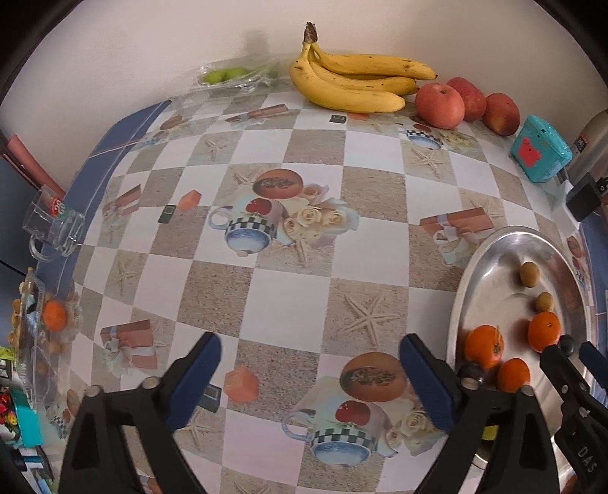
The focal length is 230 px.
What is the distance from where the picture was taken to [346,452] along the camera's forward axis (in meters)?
0.138

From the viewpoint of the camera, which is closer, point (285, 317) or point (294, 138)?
point (285, 317)

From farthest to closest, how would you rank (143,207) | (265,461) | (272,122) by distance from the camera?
(272,122) > (143,207) > (265,461)

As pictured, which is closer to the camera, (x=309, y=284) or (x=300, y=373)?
(x=300, y=373)

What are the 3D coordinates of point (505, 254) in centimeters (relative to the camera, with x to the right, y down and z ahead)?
(19.3, -1.3, 16.8)

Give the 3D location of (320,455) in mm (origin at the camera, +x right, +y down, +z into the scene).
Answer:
(9, 146, 139)

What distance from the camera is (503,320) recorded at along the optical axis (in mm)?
160

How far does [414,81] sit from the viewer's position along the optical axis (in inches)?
9.42

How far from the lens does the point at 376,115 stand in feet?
0.867

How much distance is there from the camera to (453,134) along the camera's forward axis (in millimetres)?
244

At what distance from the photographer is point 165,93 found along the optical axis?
0.355 metres

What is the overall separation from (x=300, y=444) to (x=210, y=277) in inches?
6.39

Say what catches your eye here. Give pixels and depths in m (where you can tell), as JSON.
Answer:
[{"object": "glass mug", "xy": [53, 228]}, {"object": "plate", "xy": [490, 262], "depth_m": 0.168}, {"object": "orange", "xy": [55, 315]}]

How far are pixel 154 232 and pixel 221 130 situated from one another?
0.554 ft

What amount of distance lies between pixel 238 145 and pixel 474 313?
1.040 ft

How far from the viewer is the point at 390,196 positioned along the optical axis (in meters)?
0.213

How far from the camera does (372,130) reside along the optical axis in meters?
0.247

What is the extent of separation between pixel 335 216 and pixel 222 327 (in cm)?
14.0
